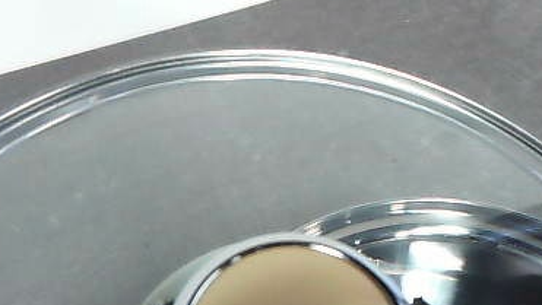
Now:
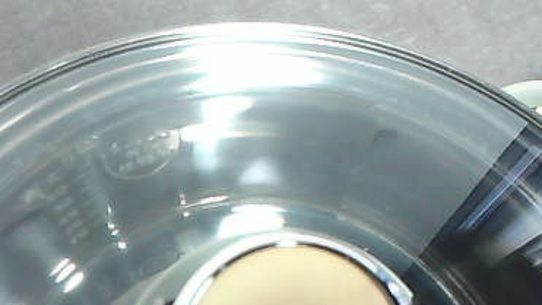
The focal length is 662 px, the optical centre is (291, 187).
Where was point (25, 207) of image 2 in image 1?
hidden
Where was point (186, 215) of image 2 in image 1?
hidden
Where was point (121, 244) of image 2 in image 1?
out of view
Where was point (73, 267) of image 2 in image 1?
out of view
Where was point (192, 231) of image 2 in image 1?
out of view
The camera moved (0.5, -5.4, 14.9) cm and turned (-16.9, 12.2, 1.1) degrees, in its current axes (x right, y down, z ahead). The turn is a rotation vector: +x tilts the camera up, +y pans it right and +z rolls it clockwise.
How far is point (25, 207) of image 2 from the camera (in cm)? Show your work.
Match in image 1: hidden, so can't triangulate
Depth by eye ~ 18.3 cm
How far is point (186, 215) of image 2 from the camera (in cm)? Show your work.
Match in image 1: hidden, so can't triangulate
Depth by eye ~ 20.0 cm
